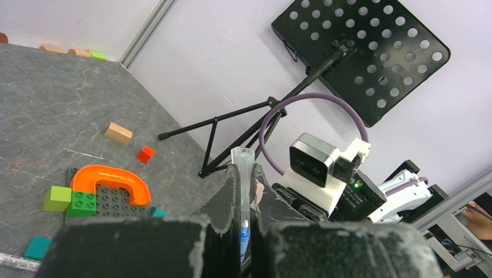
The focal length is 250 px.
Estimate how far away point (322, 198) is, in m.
0.240
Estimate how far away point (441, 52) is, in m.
0.614
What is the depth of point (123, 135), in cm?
54.0
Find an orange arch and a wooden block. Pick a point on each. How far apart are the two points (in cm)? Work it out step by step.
Orange arch: pixel (113, 178), depth ≈ 43.3 cm
Wooden block: pixel (116, 132), depth ≈ 53.2 cm
Gap across the image ≈ 9.4 cm
Depth gap = 53.2 − 43.3 = 9.9 cm
Straight-line distance = √(gap across the image² + depth gap²) = √(9.4² + 9.9²) = 13.7 cm
